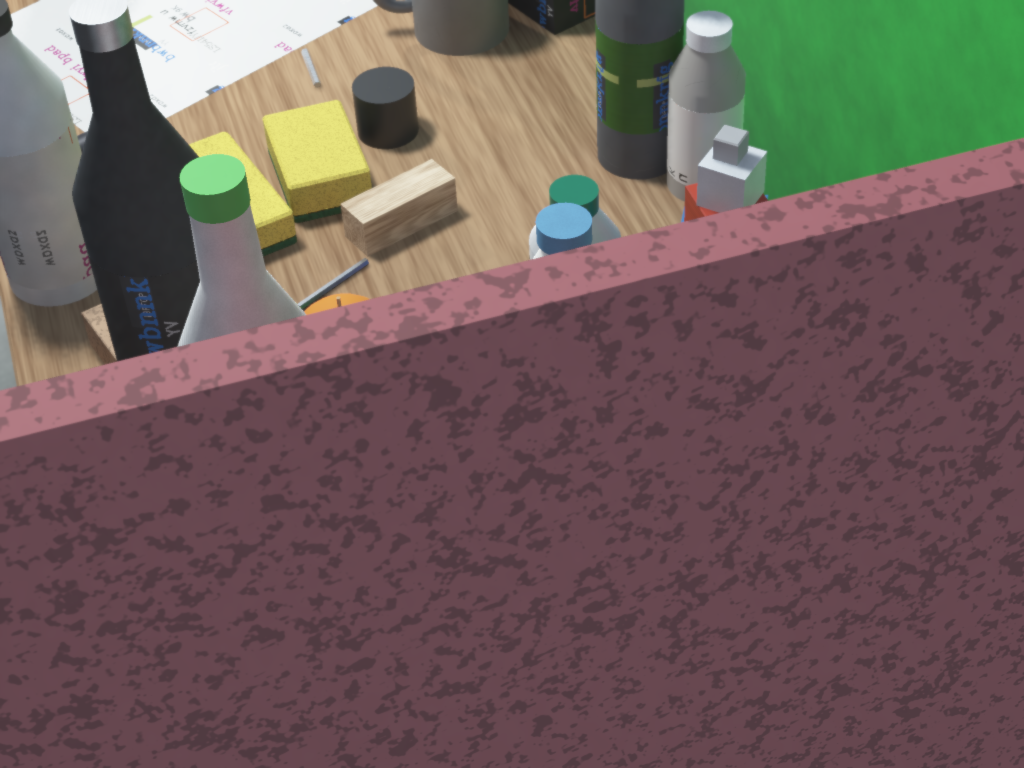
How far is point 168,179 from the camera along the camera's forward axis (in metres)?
0.979

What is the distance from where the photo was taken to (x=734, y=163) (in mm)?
1077

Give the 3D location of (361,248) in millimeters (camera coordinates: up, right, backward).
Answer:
(93, -104, -1242)

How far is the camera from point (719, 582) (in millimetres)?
639

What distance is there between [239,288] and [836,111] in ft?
2.943

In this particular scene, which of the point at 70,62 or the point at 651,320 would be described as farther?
the point at 70,62

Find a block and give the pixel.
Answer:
(399, 207)

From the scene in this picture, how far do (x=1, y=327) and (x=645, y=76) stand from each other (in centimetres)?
142.5

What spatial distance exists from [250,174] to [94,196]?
0.955 ft

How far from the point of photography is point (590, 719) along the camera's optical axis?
2.203 feet

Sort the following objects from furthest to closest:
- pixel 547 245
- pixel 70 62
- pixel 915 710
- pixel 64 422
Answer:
pixel 70 62 > pixel 547 245 > pixel 915 710 > pixel 64 422

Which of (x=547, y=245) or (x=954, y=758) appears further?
(x=547, y=245)

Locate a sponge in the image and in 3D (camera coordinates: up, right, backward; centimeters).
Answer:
(316, 159), at (15.8, -13.7, -126.5)

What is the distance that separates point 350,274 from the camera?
4.012 ft

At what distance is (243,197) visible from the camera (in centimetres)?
82.5

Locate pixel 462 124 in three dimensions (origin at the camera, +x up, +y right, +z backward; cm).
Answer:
(19.3, -3.7, -134.2)

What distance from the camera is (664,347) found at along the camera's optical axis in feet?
1.796

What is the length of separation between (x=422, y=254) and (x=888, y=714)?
0.590 m

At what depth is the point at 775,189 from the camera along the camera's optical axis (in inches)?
71.47
